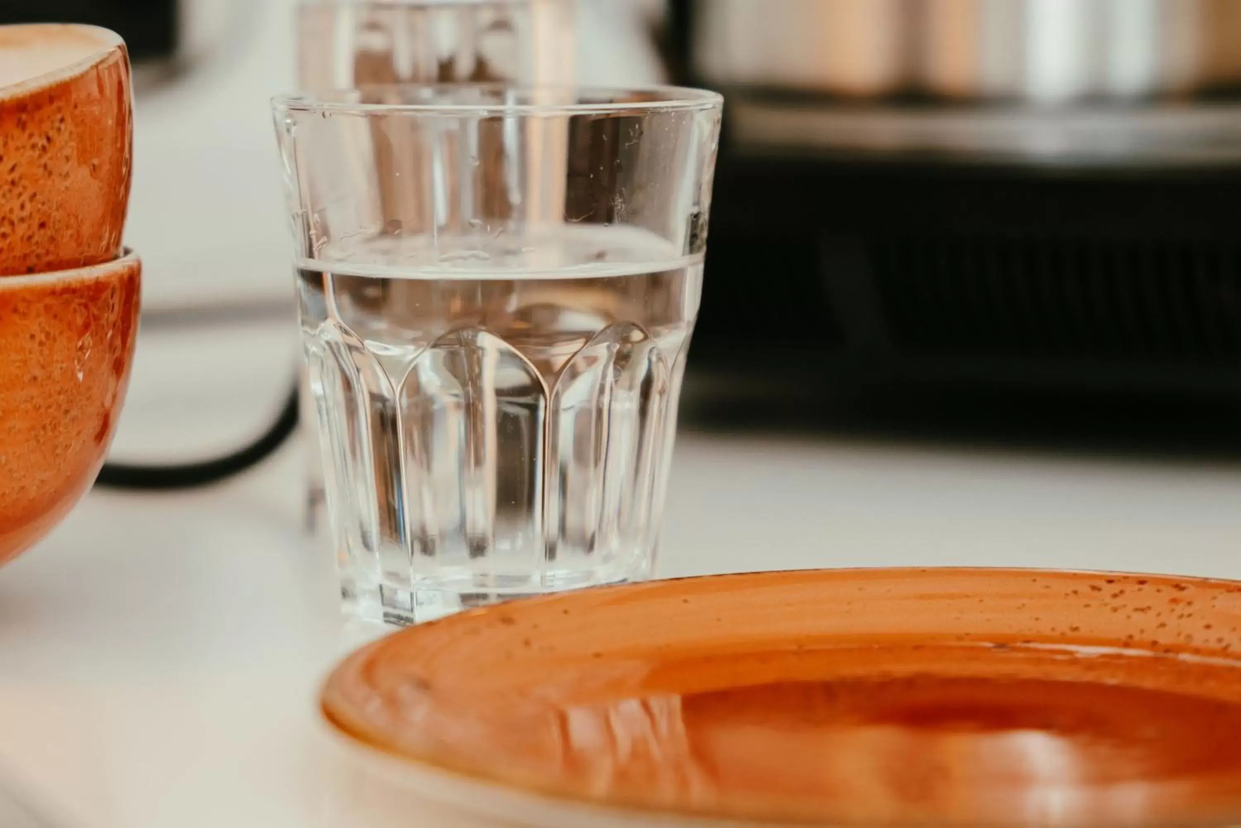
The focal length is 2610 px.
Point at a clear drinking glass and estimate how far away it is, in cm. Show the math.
Position in the image: (495, 328)
Edges: (473, 603), (514, 90)
Size in pixels = √((514 − 473)² + (603 − 90)²) = 515 px
Real size ≈ 10.0 cm
Distance = focal length × real size ÷ size in pixels = 2610 × 10.0 ÷ 515 = 50.7 cm
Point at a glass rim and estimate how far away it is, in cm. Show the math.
Position in the image: (503, 109)
Edges: (272, 102), (722, 98)
Size in pixels = √((722 − 272)² + (102 − 98)²) = 450 px
Real size ≈ 8.6 cm
Distance = focal length × real size ÷ size in pixels = 2610 × 8.6 ÷ 450 = 49.9 cm
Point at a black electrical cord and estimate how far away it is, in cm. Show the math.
Position in the image: (204, 468)
Edges: (94, 483), (295, 428)
Size in pixels = √((295 − 94)² + (483 − 428)²) = 208 px
Real size ≈ 5.1 cm
Distance = focal length × real size ÷ size in pixels = 2610 × 5.1 ÷ 208 = 64.0 cm
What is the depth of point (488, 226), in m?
0.51
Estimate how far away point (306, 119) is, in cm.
50.0
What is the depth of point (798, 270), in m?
0.65
